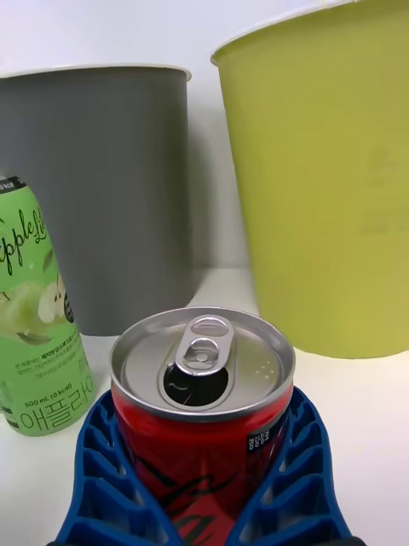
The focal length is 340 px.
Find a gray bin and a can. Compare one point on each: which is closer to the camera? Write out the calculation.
Gray bin: pixel (108, 171), depth: about 27.4 cm
Can: pixel (183, 418), depth: about 8.9 cm
Compare the depths: 8.9 < 27.4
Closer: can
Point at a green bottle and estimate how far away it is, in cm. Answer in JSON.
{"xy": [44, 372], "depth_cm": 21.3}
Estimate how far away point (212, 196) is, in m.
0.433
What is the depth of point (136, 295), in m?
0.328
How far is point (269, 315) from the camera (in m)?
0.303
